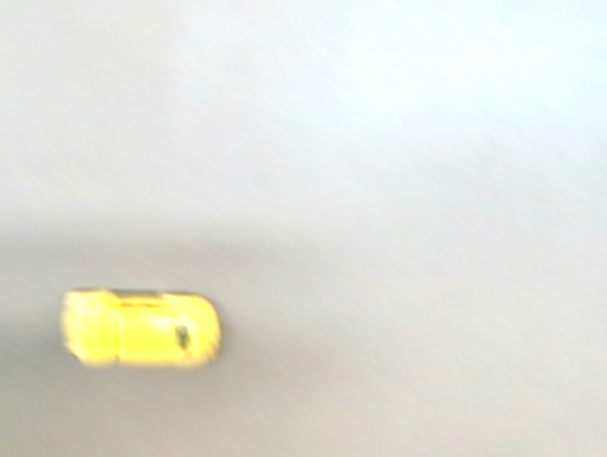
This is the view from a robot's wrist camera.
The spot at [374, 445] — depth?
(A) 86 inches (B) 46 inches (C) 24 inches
C

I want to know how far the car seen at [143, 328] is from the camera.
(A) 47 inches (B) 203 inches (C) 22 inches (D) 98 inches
C

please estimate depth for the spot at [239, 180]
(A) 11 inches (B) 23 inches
B

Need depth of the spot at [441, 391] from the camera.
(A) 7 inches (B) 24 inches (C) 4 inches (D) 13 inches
B

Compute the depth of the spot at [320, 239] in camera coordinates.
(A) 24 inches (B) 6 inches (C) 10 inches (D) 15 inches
A

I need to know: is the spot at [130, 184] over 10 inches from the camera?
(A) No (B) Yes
B

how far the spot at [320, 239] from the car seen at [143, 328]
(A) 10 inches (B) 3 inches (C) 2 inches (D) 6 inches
D

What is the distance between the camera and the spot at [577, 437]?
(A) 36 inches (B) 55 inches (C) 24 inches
C

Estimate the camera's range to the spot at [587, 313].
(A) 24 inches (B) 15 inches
A

